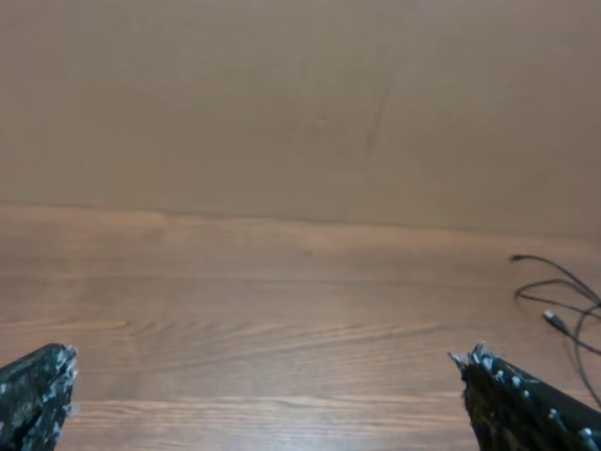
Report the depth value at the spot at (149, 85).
63.0 cm
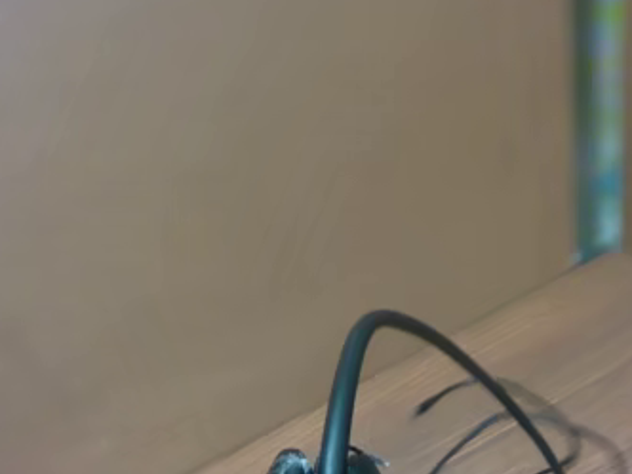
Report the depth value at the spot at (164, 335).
68.8 cm
